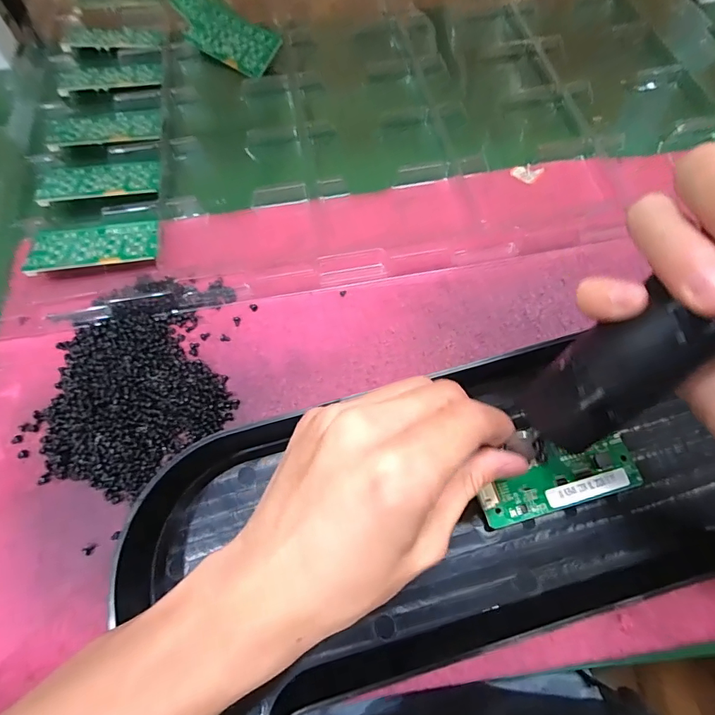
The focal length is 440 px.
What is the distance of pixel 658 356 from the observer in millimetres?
148

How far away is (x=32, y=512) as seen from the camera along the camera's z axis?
27.0 cm

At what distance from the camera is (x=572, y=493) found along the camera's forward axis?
0.256 m

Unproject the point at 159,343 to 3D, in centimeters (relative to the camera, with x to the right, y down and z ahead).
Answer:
(-13.7, -1.0, 30.9)

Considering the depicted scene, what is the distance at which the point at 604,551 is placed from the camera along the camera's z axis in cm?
25.4

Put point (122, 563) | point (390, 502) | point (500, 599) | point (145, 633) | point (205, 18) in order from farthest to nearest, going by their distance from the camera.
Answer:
1. point (205, 18)
2. point (500, 599)
3. point (122, 563)
4. point (145, 633)
5. point (390, 502)

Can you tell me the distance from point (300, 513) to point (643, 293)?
140 mm

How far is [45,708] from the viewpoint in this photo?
6.79 inches

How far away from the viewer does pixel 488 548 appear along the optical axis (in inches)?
10.02

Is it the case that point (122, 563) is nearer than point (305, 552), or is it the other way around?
point (305, 552)

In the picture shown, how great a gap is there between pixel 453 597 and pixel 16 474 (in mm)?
275

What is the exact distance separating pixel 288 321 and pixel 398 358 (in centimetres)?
8.3

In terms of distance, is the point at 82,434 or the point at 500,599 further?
the point at 82,434

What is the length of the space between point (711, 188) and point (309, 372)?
0.751 feet

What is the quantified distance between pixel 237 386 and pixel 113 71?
0.357 meters

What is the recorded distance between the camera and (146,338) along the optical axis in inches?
12.11

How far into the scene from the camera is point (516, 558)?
25.0 centimetres

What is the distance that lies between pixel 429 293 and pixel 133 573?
250mm

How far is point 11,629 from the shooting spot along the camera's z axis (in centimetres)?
24.6

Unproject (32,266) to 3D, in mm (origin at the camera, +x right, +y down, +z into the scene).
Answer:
(-233, -65, 319)

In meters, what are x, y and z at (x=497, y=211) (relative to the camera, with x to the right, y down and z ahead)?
(0.110, -0.115, 0.349)

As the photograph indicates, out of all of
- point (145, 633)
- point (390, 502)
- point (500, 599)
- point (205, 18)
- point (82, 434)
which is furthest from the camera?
point (205, 18)
